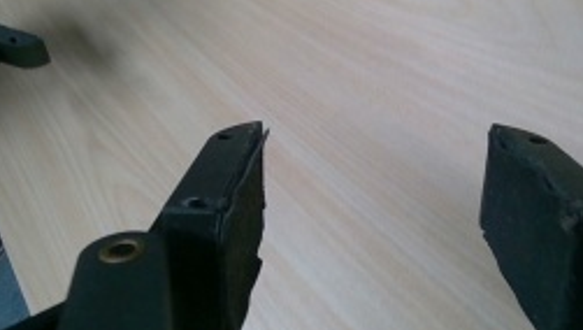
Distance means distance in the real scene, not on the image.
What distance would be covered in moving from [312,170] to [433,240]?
5.9cm

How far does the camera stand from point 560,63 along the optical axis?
17.8cm

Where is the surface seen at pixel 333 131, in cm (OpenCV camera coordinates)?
(1.8, -1.5, 21.4)

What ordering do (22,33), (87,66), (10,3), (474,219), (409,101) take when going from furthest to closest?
(10,3), (87,66), (22,33), (409,101), (474,219)

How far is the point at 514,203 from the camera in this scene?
8.5cm

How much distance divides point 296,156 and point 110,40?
0.178m

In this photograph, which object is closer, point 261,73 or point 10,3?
point 261,73

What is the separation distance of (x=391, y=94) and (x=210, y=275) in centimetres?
15.1

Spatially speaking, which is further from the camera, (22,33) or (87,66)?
(87,66)

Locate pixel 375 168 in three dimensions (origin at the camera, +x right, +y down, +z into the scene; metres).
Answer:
(0.033, 0.001, 0.197)

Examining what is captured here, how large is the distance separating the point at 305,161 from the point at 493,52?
8.8cm

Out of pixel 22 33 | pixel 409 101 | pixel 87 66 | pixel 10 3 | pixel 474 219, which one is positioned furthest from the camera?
pixel 10 3

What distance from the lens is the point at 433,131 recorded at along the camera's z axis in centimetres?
19.2

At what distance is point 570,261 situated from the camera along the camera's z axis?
69mm

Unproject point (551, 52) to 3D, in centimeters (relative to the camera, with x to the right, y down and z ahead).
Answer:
(9.8, -4.2, 18.1)

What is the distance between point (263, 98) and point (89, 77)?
13.9 centimetres

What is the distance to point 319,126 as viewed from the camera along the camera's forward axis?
0.716 ft

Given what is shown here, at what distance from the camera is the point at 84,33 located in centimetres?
34.6

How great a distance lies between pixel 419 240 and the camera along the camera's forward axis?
0.583 feet

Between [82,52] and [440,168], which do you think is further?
[82,52]

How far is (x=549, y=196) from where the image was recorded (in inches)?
2.88

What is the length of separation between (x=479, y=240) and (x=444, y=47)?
0.271 feet

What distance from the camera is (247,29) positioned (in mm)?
268
